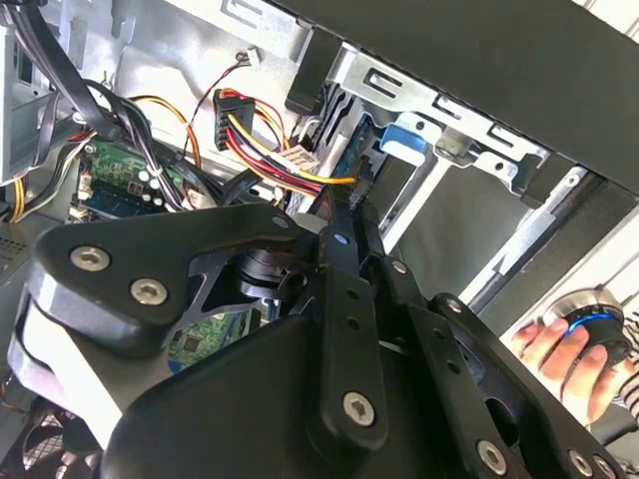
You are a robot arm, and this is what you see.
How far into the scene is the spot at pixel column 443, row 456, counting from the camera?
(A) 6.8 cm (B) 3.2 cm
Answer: (A) 6.8 cm
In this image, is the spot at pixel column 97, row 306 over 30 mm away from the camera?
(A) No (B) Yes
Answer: (B) Yes
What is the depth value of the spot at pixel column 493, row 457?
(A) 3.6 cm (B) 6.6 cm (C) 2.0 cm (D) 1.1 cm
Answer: (B) 6.6 cm
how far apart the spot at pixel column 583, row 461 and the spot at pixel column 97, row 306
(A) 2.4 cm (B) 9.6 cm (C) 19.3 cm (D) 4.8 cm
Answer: (B) 9.6 cm
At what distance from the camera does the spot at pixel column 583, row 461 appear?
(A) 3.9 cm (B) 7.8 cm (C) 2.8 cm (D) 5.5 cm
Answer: (B) 7.8 cm
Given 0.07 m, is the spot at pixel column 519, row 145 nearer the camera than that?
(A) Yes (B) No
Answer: (B) No
